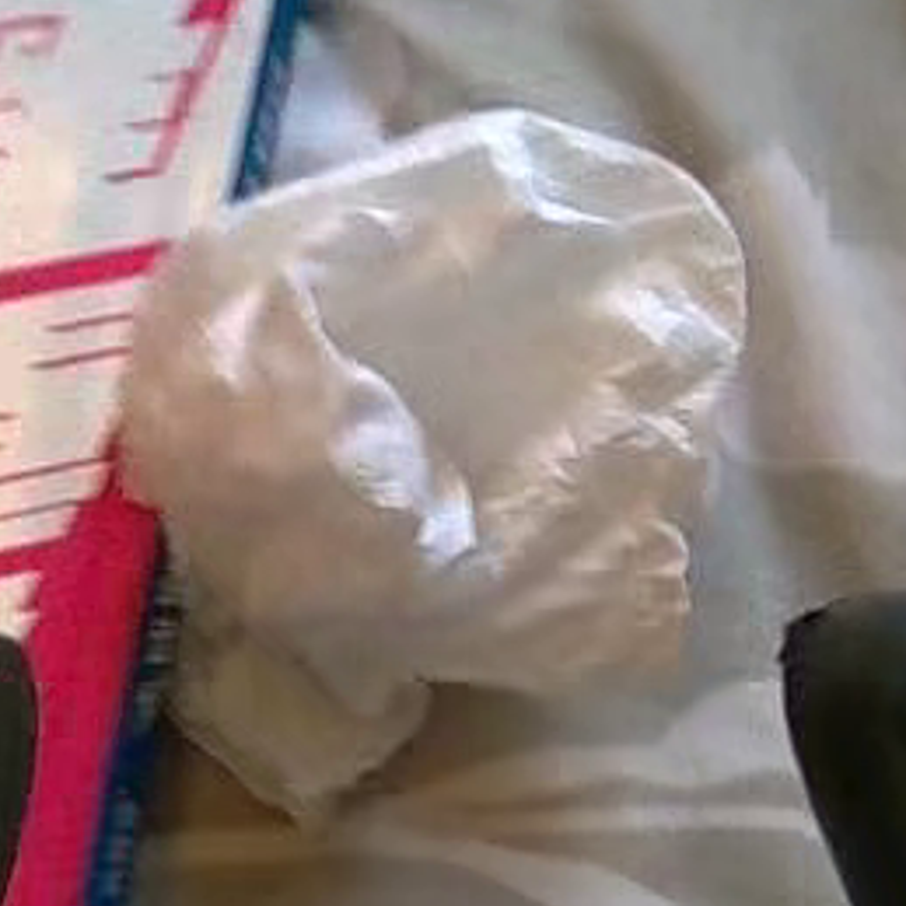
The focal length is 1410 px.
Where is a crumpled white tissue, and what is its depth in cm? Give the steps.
Location: (446, 435)
Opposite edges: (172, 554), (743, 323)
Apparent size = sqrt((743 - 172)^2 + (554 - 323)^2) = 616 px
True size: about 5.8 cm
Distance = focal length * true size / apparent size = 1410 * 5.8 / 616 = 13.3 cm
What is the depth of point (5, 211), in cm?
14.9
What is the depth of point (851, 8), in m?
0.17
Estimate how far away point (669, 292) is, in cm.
12.6
